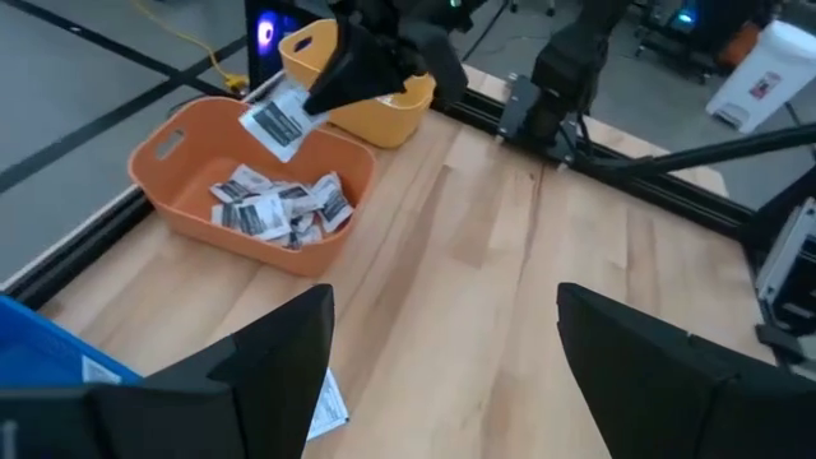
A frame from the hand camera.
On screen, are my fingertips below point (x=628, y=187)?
Yes.
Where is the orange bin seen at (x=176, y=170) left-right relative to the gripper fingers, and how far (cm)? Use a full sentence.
With respect to the gripper tips, the lateral displacement of the orange bin seen at (x=176, y=170) is 25.1 centimetres to the left.
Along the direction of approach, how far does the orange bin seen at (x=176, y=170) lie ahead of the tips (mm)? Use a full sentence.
The along-axis distance from the fingertips to the orange bin seen at (x=176, y=170) works out to 318 millimetres.
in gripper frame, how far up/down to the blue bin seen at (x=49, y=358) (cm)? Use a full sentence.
The TCP, moving up or down in the gripper's own frame to center on the blue bin seen at (x=49, y=358), needs to go 14.1 centimetres down.
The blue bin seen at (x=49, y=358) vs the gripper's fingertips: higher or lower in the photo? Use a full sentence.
In the photo, the blue bin seen at (x=49, y=358) appears lower than the gripper's fingertips.
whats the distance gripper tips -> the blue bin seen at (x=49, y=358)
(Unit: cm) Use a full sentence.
Right now, the blue bin seen at (x=49, y=358) is 35.9 centimetres from the gripper tips.
